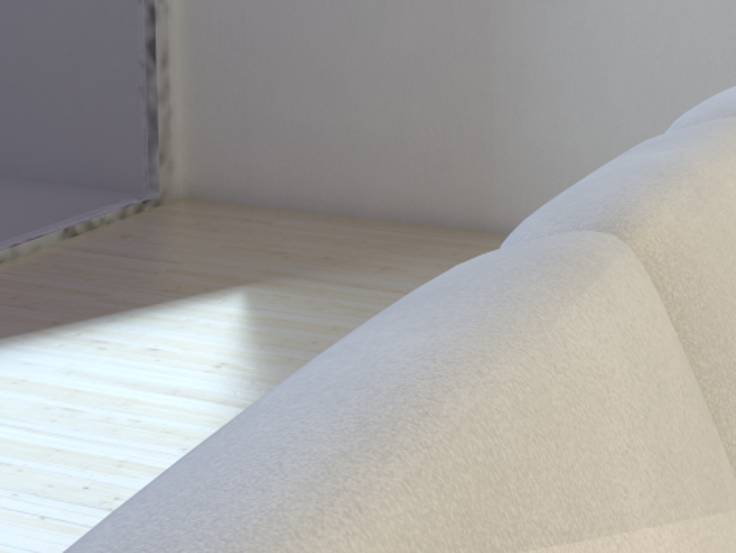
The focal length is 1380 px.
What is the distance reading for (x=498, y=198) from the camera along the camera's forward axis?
4.42 meters

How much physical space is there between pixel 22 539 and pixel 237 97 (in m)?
2.53

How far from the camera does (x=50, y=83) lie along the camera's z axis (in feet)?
14.0

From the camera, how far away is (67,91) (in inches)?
171

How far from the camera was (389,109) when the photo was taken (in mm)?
4510

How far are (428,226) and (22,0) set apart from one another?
1.44 metres

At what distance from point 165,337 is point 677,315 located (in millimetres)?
2502

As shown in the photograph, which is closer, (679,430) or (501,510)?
(501,510)

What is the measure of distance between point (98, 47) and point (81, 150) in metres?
0.33

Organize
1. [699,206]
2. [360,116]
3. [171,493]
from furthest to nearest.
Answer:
[360,116]
[699,206]
[171,493]

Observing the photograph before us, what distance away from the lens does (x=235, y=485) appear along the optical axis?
2.11 ft

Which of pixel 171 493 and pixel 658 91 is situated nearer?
pixel 171 493

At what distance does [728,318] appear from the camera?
1.13 metres

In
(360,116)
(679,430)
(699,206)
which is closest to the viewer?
(679,430)

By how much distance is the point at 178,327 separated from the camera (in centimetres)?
354

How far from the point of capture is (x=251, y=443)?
701mm

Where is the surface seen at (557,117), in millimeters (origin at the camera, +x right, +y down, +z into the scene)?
(592, -495, 4263)

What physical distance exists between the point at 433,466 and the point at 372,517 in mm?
57

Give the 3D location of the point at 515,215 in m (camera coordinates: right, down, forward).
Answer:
(0.47, -0.19, 4.41)

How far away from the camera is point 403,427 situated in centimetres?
68

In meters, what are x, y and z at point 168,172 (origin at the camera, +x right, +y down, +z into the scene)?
(-0.69, -0.36, 4.85)

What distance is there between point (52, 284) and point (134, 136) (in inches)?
36.3

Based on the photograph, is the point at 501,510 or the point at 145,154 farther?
the point at 145,154
